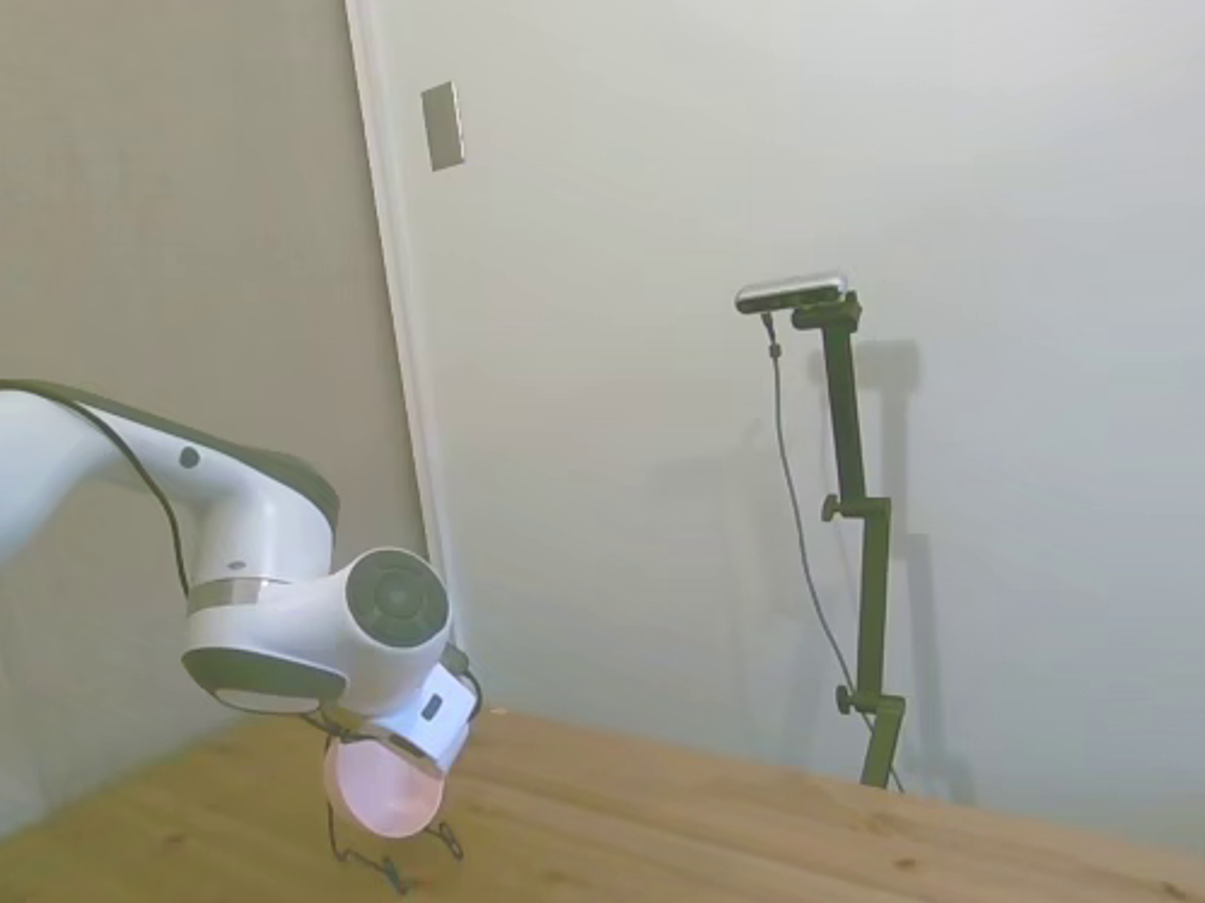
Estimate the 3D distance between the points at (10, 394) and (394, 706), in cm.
33.1
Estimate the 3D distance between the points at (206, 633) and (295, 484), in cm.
12.2
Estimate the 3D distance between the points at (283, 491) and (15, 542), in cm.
19.5
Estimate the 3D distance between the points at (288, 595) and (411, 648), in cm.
8.7
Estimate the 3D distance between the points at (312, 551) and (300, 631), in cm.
7.1
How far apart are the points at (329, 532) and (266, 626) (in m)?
0.10
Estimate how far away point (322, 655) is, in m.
0.62
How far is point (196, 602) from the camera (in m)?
0.63
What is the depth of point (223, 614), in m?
0.61
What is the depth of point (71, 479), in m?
0.54
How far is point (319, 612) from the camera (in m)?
0.60
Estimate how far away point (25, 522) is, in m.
0.50
